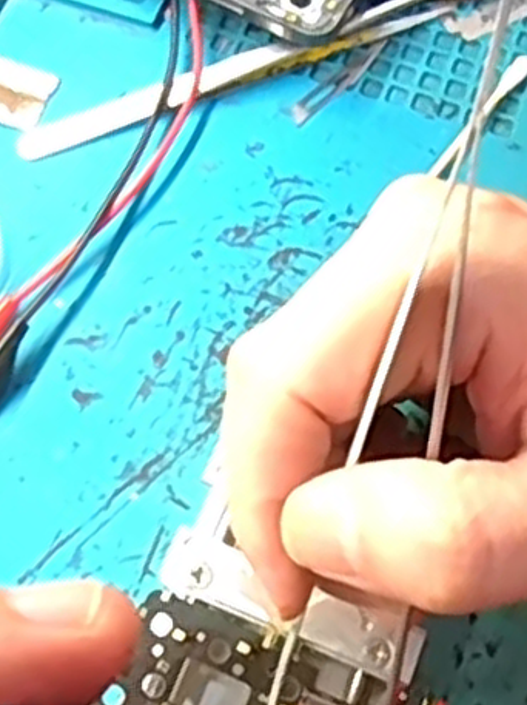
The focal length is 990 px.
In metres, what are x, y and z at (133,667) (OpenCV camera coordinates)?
(-0.027, 0.066, 0.214)

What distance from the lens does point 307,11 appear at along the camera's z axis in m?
0.281

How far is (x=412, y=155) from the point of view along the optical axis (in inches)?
11.14

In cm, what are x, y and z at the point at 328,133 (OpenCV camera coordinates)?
(1.9, -6.4, 28.6)

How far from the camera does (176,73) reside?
28.5cm

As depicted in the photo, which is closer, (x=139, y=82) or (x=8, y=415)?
(x=8, y=415)

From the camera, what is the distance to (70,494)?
251 mm

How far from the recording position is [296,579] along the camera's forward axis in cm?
17.3

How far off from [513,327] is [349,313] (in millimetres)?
28

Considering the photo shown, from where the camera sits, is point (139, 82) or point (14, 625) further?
point (139, 82)

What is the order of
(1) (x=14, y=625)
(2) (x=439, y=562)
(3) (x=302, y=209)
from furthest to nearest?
(3) (x=302, y=209) > (2) (x=439, y=562) > (1) (x=14, y=625)

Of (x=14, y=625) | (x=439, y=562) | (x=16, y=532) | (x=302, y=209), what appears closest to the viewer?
(x=14, y=625)

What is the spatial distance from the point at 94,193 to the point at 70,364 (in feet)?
0.167

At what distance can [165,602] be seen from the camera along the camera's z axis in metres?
0.217

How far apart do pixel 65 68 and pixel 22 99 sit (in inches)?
0.64

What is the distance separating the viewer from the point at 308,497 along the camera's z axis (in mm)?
169

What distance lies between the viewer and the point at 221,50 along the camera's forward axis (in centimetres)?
29.6

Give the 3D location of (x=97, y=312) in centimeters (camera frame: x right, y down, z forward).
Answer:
(-4.5, -1.1, 26.7)

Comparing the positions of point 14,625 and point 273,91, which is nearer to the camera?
point 14,625

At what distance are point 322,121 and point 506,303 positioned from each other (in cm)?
13.7

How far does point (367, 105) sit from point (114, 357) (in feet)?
0.347

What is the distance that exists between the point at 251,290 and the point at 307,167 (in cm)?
4.2

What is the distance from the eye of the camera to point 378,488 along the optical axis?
16.3 centimetres
